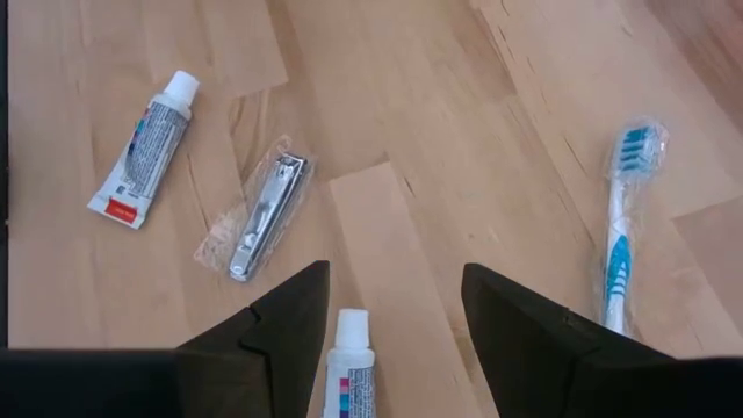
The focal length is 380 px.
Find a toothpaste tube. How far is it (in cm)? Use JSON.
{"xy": [144, 151], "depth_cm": 22.9}
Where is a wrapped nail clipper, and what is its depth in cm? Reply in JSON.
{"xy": [261, 211], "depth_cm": 21.9}
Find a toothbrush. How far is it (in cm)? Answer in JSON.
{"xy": [624, 221], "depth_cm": 20.6}
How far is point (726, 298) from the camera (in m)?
0.196
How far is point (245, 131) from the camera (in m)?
0.245
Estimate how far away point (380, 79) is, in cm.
25.1
